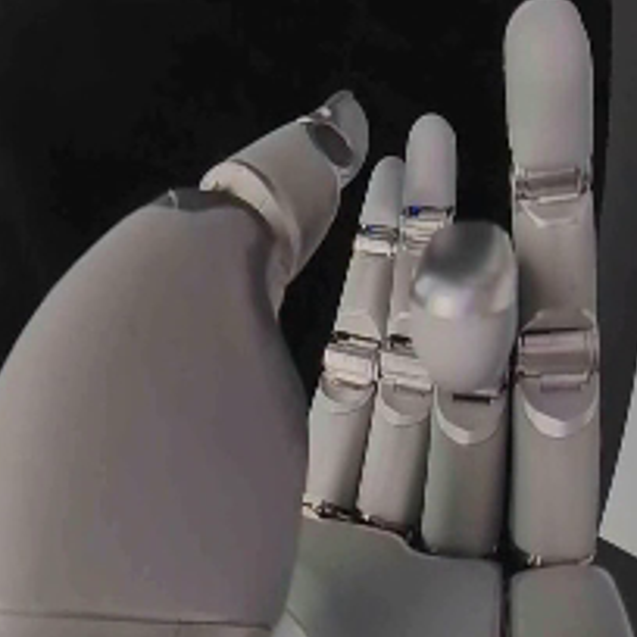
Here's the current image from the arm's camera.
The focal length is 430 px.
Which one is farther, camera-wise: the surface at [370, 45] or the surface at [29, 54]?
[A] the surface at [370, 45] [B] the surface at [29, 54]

[B] the surface at [29, 54]

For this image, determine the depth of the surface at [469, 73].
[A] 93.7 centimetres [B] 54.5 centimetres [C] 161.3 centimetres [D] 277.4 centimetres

[B] 54.5 centimetres

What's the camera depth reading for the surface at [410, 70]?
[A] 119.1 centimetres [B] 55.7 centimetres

[B] 55.7 centimetres

